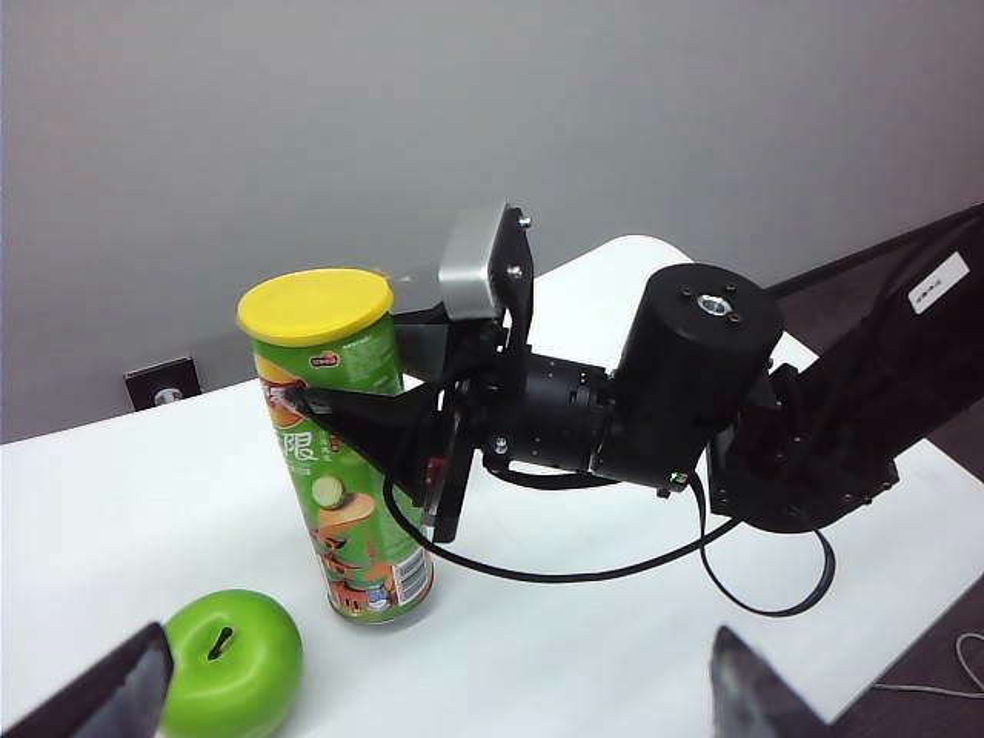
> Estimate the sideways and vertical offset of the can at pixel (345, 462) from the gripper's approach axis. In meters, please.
The in-plane displacement from the gripper axis to the can at pixel (345, 462) amounts to 0.071 meters left and 0.125 meters down.
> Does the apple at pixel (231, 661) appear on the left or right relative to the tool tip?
Looks like left.
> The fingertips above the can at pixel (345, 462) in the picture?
No.
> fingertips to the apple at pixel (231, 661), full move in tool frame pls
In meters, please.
It's 0.130 meters left, 0.221 meters down and 0.173 meters forward in the gripper's frame.
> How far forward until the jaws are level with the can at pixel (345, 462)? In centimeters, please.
21.2 centimeters forward.
